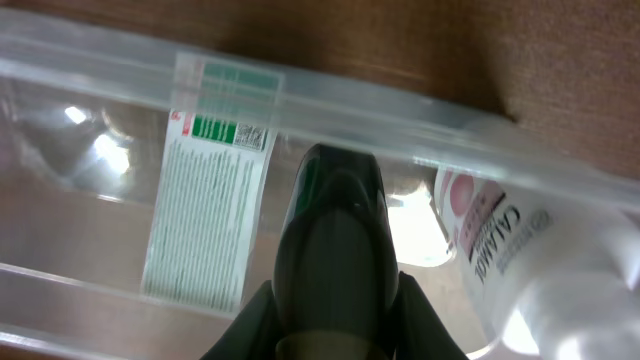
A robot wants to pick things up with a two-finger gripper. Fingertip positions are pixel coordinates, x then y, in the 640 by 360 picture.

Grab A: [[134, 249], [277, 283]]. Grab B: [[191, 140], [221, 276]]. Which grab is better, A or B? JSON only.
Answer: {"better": "A", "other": "slips"}

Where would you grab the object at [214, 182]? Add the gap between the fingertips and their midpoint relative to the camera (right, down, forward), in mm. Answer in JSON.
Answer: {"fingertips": [[152, 179], [286, 211]], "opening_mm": 73, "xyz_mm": [-52, 9, 171]}

